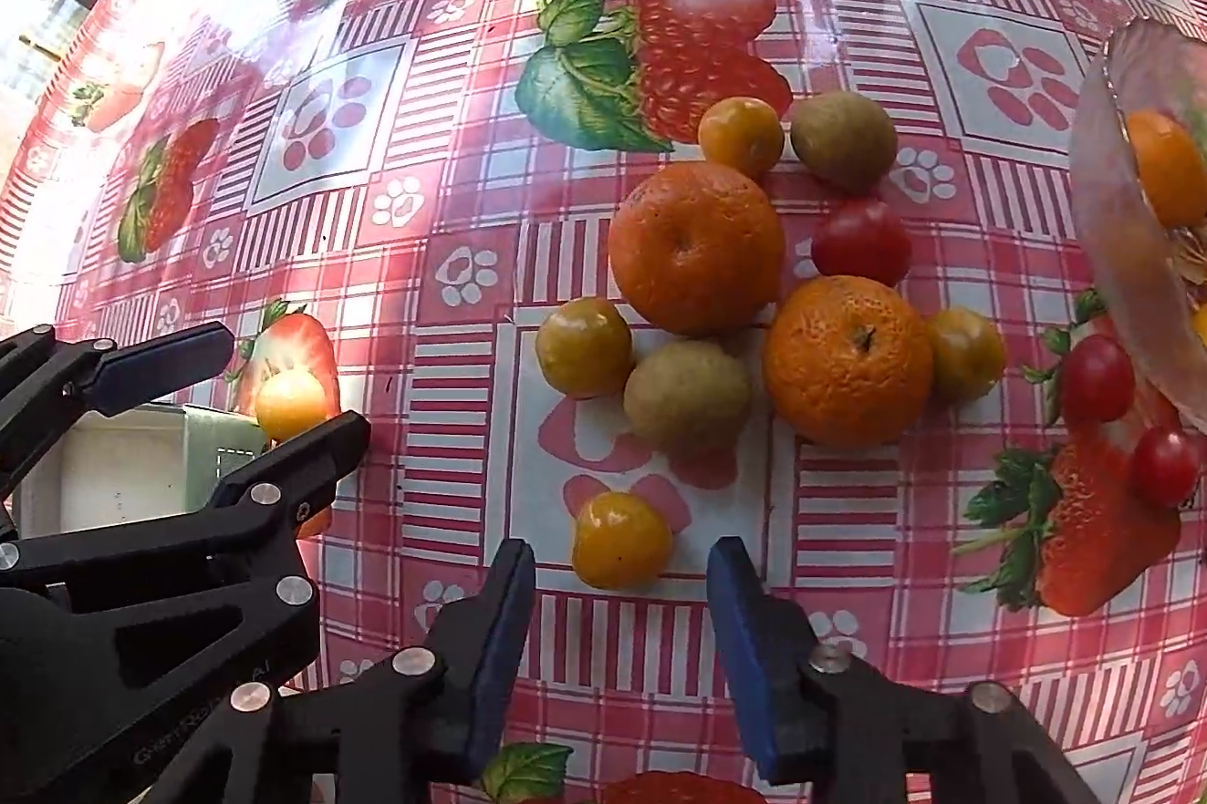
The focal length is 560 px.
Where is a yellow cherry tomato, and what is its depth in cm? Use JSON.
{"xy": [624, 541], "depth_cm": 11.6}
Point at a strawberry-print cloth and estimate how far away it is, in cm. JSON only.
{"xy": [411, 209], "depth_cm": 16.1}
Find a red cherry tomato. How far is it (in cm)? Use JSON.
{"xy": [862, 242], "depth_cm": 11.3}
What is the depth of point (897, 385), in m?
0.099
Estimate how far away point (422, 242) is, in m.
0.158
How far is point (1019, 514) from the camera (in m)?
0.113
